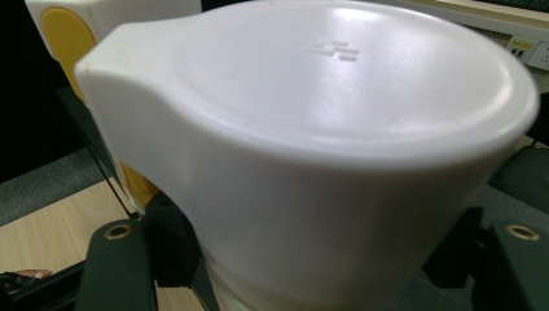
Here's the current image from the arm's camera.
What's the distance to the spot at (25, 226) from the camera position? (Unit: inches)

15.3 inches

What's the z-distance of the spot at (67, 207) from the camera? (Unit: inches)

16.4 inches

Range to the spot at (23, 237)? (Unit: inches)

14.8 inches

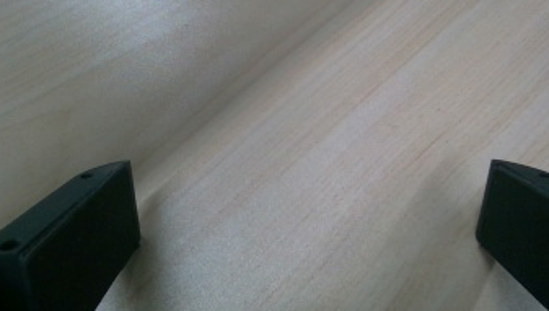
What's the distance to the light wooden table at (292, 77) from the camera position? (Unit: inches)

5.8 inches

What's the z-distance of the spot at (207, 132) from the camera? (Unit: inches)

5.3 inches

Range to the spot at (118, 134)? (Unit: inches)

5.3 inches

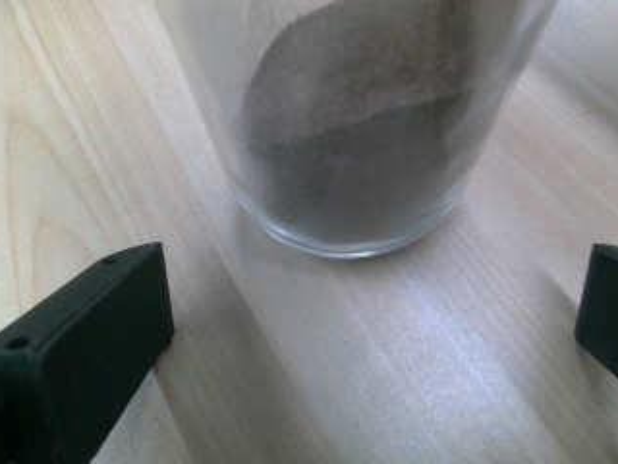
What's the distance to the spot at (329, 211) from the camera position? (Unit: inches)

4.2 inches

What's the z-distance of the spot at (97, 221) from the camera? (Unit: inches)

5.6 inches

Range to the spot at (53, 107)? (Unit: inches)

6.6 inches

